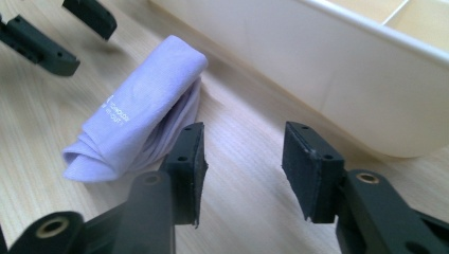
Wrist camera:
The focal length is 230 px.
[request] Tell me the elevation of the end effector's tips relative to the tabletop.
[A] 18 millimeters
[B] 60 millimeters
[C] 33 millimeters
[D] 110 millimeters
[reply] C
